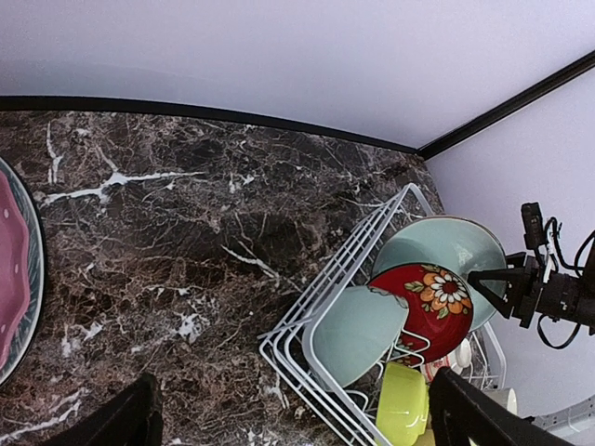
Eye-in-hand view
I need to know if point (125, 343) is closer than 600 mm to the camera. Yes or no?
Yes.
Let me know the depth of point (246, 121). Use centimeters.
42.9 cm.
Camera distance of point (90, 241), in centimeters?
25.0 cm.
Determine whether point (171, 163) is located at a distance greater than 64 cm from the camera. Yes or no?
No.
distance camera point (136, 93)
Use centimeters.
33.2 cm.
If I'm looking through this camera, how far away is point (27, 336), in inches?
6.4 in.
